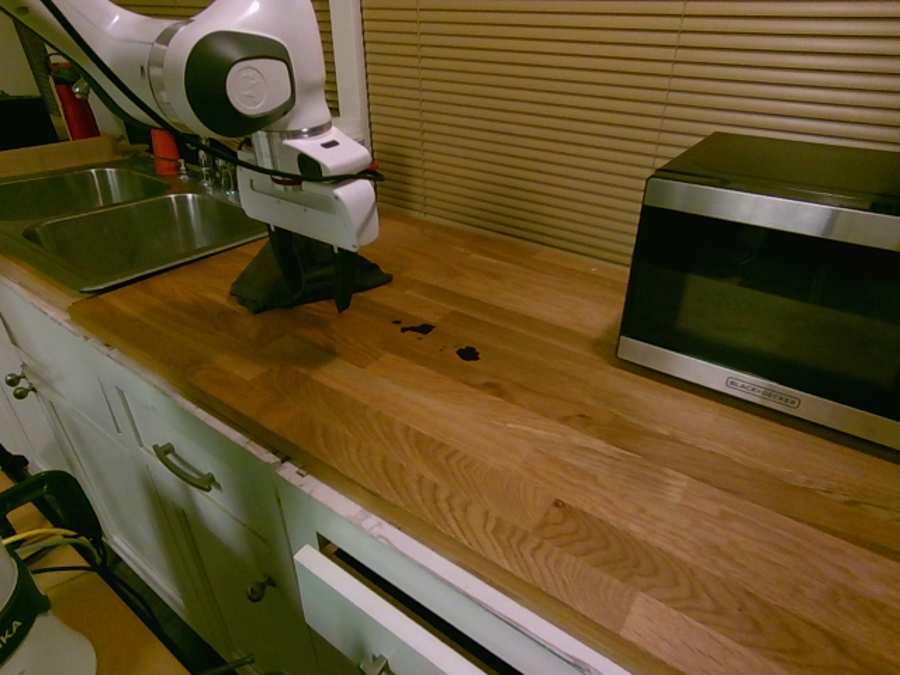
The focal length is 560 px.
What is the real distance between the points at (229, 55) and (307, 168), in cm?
13.0
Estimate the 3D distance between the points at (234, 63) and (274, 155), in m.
0.121
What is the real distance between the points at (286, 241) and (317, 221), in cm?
9.4
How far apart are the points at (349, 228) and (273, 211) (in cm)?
12.7
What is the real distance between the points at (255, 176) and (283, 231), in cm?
7.1
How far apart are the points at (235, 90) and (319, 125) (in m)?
0.118
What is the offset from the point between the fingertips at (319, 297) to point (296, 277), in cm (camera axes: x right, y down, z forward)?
-3.4, -2.7, 1.0
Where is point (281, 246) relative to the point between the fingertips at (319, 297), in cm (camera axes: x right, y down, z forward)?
-4.2, -6.2, -2.3
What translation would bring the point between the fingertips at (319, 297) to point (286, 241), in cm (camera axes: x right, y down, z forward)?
-3.7, -6.9, -2.2
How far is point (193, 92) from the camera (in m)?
0.460
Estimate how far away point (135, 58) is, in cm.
48.0
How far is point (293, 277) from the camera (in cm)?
72.6
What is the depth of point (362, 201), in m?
0.590
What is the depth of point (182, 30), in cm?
46.4
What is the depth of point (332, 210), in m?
0.600
